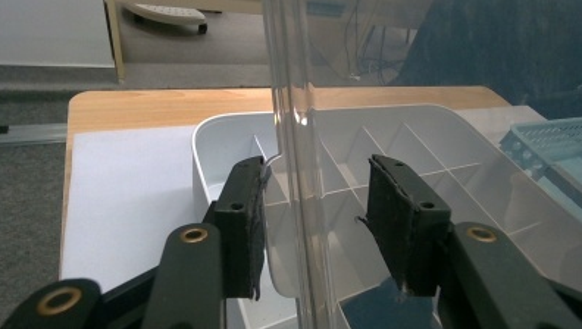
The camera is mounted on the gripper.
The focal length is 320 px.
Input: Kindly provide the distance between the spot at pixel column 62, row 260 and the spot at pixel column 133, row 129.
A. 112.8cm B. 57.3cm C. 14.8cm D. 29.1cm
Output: C.
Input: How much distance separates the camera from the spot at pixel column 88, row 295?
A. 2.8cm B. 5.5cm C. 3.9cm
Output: B.
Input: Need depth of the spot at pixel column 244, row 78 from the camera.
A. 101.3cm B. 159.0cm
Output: B.
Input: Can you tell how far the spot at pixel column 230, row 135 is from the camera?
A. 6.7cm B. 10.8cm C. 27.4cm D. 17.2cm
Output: C.
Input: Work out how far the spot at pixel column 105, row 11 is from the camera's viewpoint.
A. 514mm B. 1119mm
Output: B.
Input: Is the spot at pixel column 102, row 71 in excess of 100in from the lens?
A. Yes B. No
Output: B.
